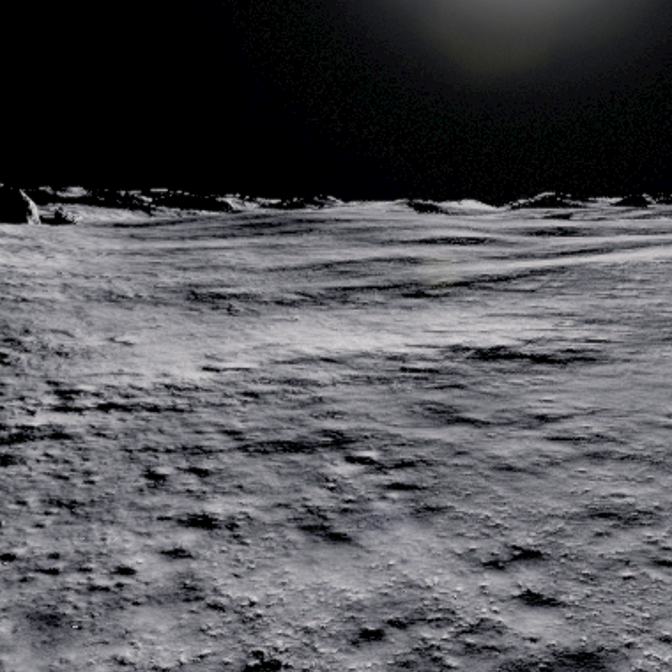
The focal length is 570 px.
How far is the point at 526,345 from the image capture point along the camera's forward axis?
2132 cm

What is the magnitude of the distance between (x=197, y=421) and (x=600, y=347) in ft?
45.7

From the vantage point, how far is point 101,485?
12.8 m

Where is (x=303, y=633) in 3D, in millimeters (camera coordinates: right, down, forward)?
(-405, 3943, 7303)

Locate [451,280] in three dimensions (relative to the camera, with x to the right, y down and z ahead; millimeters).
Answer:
(8324, -3806, 39478)

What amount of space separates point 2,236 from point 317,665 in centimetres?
9229

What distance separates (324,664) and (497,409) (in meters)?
9.46

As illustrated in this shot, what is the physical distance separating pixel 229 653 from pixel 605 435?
9.12 meters

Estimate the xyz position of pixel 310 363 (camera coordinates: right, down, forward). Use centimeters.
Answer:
(-84, 113, 2191)

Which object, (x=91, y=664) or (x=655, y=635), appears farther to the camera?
(x=91, y=664)

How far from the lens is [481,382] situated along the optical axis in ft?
56.7

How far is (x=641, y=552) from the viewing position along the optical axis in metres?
7.81

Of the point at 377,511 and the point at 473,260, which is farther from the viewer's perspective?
the point at 473,260

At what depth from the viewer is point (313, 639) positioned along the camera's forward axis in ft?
23.5

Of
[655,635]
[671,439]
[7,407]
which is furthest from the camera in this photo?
[7,407]

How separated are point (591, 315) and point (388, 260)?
3048cm

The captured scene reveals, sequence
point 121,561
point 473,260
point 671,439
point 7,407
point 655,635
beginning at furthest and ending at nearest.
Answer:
point 473,260 → point 7,407 → point 671,439 → point 121,561 → point 655,635

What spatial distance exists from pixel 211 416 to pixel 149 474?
373 cm

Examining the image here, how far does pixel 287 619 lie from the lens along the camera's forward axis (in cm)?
762

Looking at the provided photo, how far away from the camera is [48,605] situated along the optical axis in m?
8.75

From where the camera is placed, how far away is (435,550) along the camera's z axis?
868 centimetres

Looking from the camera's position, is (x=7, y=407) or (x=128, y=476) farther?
(x=7, y=407)

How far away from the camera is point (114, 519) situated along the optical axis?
11195mm
